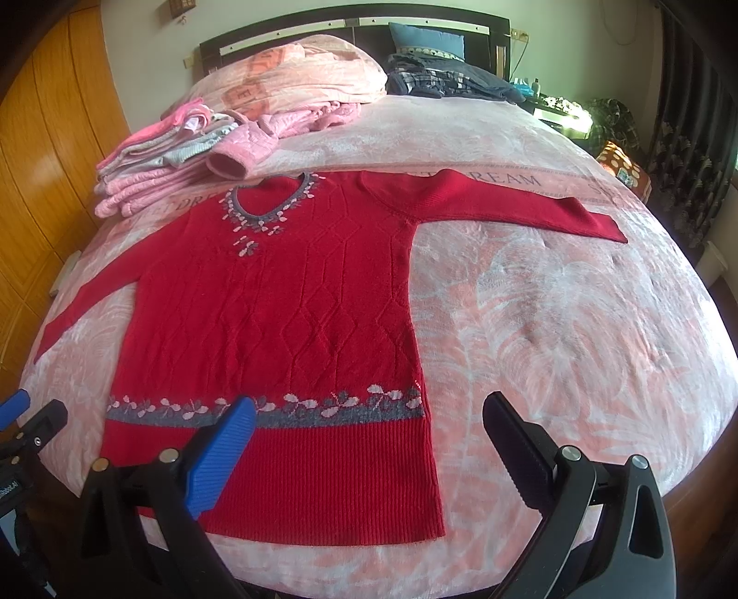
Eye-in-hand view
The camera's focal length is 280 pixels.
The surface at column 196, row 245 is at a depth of 40.0 centimeters.
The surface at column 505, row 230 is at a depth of 37.4 centimeters.
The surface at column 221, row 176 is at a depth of 52.7 centimeters.
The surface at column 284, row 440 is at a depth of 22.4 centimeters.
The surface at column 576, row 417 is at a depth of 20.6 centimeters.
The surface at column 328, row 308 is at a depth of 30.3 centimeters.
